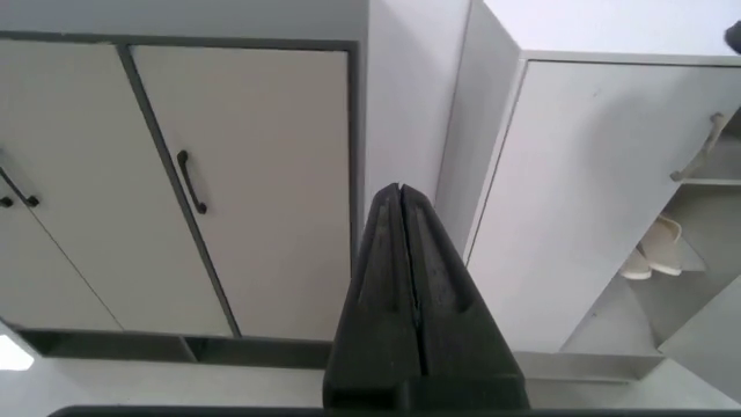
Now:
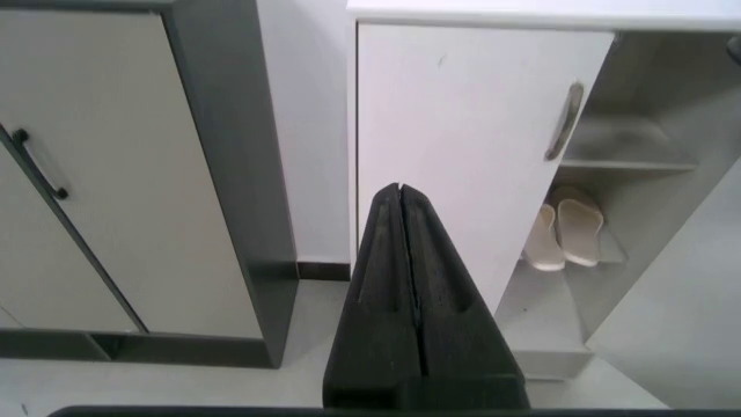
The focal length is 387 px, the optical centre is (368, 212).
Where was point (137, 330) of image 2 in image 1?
[231, 334]
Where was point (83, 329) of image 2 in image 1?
[179, 332]
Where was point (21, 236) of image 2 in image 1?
[148, 247]
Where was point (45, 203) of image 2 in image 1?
[183, 216]
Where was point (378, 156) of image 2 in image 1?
[514, 177]
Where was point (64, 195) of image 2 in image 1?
[204, 209]
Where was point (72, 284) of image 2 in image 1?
[181, 291]
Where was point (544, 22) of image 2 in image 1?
[703, 61]
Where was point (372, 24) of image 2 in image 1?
[541, 62]
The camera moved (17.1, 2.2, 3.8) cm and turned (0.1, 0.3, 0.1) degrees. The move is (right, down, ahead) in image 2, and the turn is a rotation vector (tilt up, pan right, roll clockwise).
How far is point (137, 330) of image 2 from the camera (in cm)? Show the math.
Match in image 1: (231, 334)
Lens distortion: small
Corrected for the turn = (231, 334) rotated by (-0.1, -0.3, -0.1) degrees = (229, 335)
Parallax in x = 229 - 137 = 92 px
Pixels from centre = 229 - 368 = -139 px
Depth = (focal length × move right - pixels from centre × move ahead) / parallax = (387 × 17.1 - (-139) × 3.8) / 92 = (6617.7 - (-528.2)) / 92 = 7145.9 / 92 = 77.7 cm
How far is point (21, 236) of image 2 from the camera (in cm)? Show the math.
Match in image 1: (148, 247)
Lens distortion: small
Corrected for the turn = (148, 247) rotated by (-0.1, -0.3, -0.1) degrees = (145, 248)
Parallax in x = 145 - 21 = 124 px
Pixels from centre = 145 - 368 = -223 px
Depth = (focal length × move right - pixels from centre × move ahead) / parallax = (387 × 17.1 - (-223) × 3.8) / 124 = (6617.7 - (-847.4)) / 124 = 7465.1 / 124 = 60.2 cm
